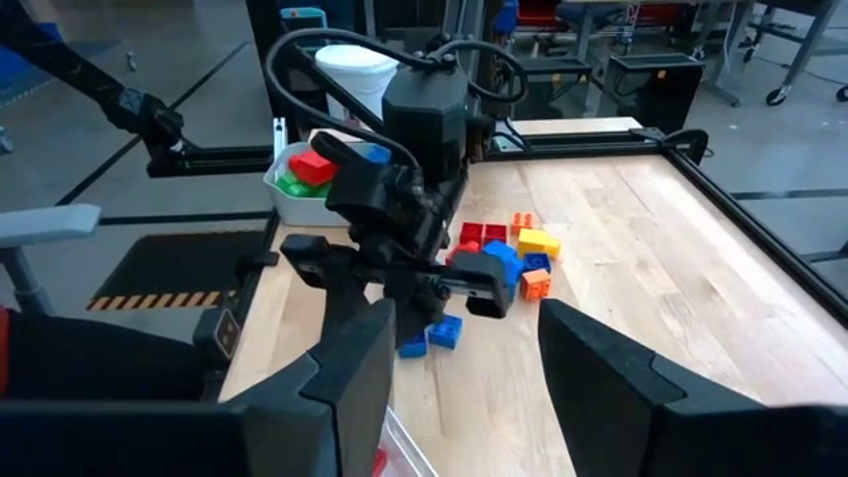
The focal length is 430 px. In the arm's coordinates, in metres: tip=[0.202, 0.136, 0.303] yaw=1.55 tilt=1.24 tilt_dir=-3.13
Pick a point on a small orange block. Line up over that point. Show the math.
Small orange block: pixel (534, 278)
Spot straight below the gripper: below the image
Offset right in the image ≈ 0.096 m
Offset up in the image ≈ 0.314 m
Image right, in the arm's axes = (cos(yaw), sin(yaw)) = (cos(1.55), sin(1.55)) = (0.021, 1.000)
Image up, in the arm's axes = (-sin(yaw), cos(yaw)) = (-1.000, 0.021)
Move = offset right × image right + offset up × image up = 0.096 × (0.021, 1.000) + 0.314 × (-1.000, 0.021) = (-0.312, 0.103) m
Target = tip + move = (0.202, 0.136) + (-0.312, 0.103) = (-0.110, 0.239) m
Length of the move = √((-0.312)² + 0.103²) = 0.329 m
Lined up already (within 0.02 m)? 0.329 ≥ 0.02, so no
